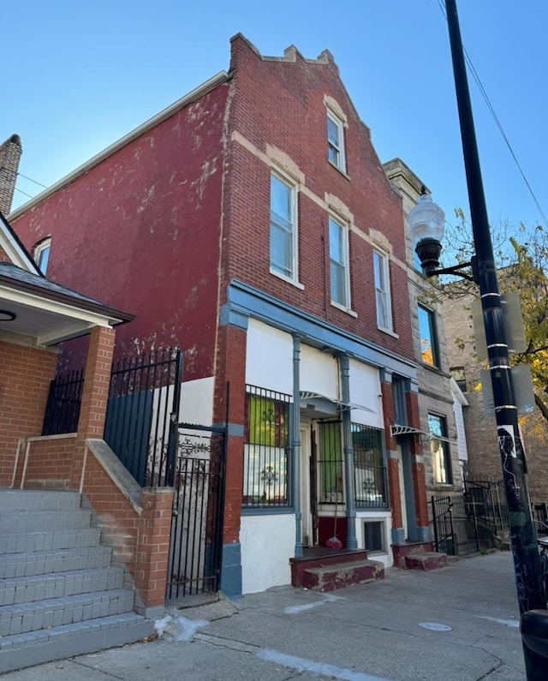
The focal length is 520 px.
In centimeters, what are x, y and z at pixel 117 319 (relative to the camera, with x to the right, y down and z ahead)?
(-240, -33, 797)

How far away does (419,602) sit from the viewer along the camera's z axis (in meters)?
7.89

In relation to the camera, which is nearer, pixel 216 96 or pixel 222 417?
pixel 222 417

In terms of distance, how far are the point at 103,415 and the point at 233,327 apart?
2.50 m

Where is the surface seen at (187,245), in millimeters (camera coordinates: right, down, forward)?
(-1645, -1816, 9906)

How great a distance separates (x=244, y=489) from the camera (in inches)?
334

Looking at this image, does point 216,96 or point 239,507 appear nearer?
point 239,507

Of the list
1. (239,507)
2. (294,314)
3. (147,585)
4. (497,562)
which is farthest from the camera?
(497,562)

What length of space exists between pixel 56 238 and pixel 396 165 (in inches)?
436

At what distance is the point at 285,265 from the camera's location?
35.3 feet

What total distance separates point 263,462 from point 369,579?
316 cm

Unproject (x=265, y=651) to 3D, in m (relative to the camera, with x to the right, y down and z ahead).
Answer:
(-0.09, 3.11, 5.19)

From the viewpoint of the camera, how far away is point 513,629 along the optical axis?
6.41 metres

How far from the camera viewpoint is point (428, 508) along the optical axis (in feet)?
47.2

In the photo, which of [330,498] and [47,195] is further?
[47,195]

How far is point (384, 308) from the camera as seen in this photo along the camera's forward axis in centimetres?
1420

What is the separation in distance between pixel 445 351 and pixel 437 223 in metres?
12.5

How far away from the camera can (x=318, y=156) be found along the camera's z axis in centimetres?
1241

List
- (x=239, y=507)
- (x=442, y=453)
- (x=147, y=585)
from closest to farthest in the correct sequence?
1. (x=147, y=585)
2. (x=239, y=507)
3. (x=442, y=453)

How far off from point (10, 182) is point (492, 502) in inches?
669

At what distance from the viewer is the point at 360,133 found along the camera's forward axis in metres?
14.8

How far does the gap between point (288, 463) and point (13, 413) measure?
4.81 metres

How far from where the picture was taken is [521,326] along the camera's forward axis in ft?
16.9
